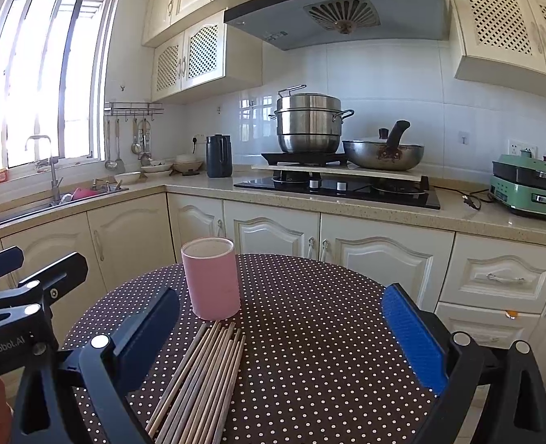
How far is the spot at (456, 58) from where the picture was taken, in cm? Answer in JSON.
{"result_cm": 64.6}
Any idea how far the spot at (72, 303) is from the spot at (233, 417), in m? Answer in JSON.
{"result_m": 1.030}
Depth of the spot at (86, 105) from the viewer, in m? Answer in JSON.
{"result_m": 1.199}
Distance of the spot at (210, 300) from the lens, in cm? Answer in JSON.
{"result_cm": 35.4}
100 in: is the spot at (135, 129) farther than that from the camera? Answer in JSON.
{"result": false}
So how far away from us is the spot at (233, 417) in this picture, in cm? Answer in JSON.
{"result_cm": 20.4}
